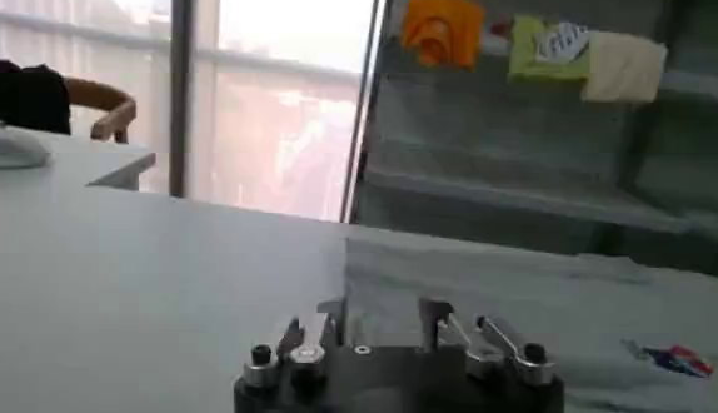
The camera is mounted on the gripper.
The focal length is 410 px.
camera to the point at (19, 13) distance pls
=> about 1.519 m
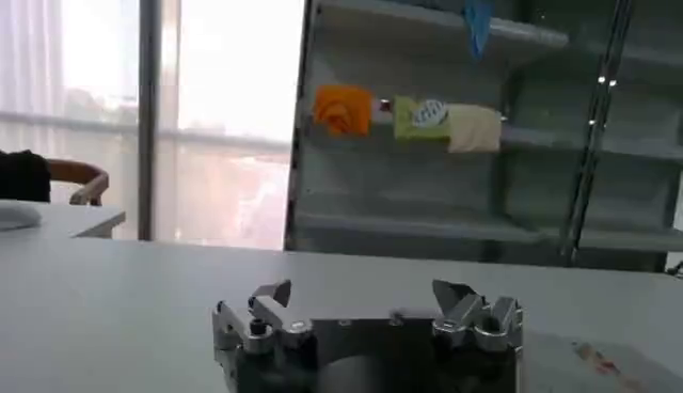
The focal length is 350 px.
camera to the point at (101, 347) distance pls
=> about 0.318 m
